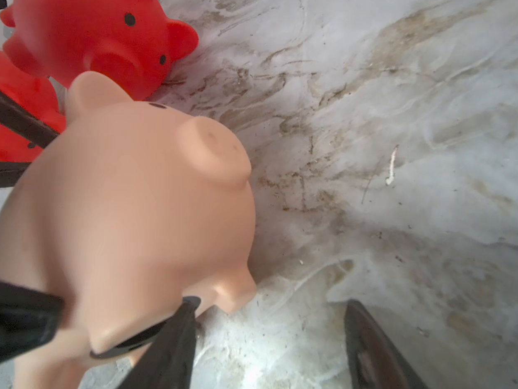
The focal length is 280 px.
Determine the axial distance between the fingertips and the peach piggy bank at (123, 231). I need it in meters. Leave out the unit.
Answer: 0.006
Is the peach piggy bank at (123, 231) within 0.028 m of the gripper's line of approach? Reply YES or NO.
Answer: NO
